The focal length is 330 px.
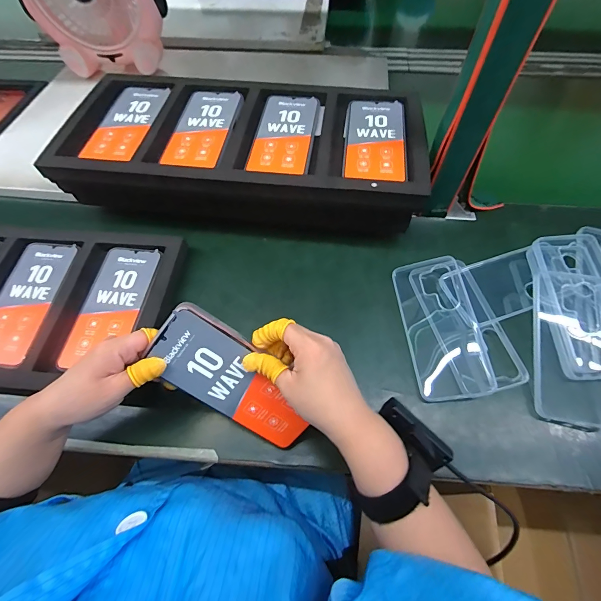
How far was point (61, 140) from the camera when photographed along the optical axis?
43.8 cm

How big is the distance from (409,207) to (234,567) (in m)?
0.37

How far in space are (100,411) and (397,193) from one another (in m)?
0.37

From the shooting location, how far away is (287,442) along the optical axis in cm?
33.8

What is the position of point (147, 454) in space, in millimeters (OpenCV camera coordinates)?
(-164, 164, 356)

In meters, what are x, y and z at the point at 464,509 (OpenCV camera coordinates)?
(0.190, 0.241, 0.379)

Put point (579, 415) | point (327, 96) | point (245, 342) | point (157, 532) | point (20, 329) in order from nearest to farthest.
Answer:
point (157, 532) < point (245, 342) < point (579, 415) < point (20, 329) < point (327, 96)

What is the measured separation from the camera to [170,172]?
0.40 metres

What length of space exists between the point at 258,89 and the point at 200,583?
56.2 centimetres

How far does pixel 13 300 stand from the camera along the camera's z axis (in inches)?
16.83

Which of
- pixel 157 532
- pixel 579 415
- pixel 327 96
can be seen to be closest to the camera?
pixel 157 532

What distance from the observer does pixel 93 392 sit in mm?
278

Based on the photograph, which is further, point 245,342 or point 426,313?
point 426,313

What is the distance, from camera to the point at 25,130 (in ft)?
1.97

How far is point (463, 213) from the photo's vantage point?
492 mm

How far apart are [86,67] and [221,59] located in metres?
0.28

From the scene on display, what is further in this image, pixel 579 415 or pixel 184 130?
pixel 184 130

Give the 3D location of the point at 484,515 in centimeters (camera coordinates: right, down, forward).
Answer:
(20.8, 24.2, 36.9)

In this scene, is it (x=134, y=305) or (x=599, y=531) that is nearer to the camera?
(x=134, y=305)

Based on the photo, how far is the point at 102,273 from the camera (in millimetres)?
438

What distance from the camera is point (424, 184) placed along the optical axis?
0.36m

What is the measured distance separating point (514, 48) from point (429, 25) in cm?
105.4

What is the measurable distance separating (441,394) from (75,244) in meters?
0.52
